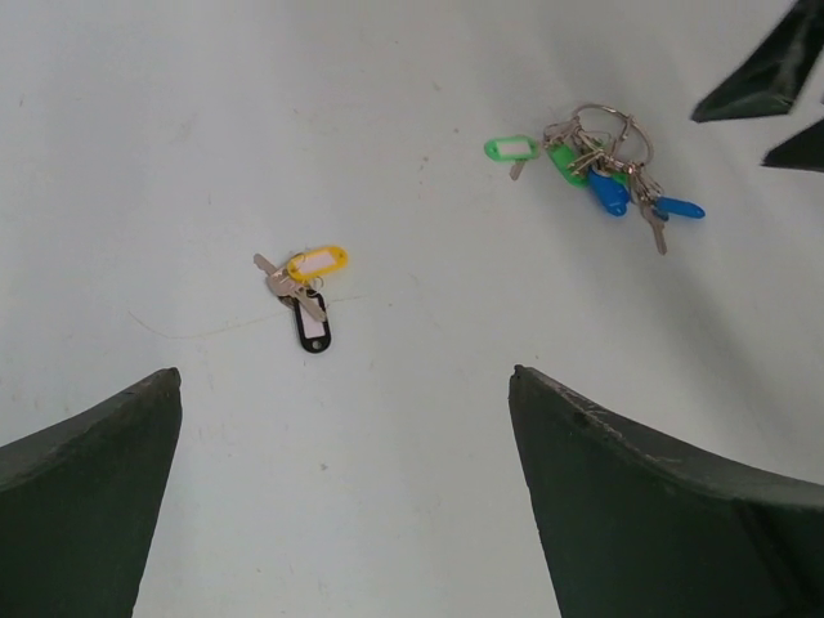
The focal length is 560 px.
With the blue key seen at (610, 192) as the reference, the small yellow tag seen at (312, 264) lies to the left in the picture.
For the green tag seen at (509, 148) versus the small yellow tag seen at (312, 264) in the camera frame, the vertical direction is up.
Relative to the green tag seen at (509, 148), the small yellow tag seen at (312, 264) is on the left in the image.
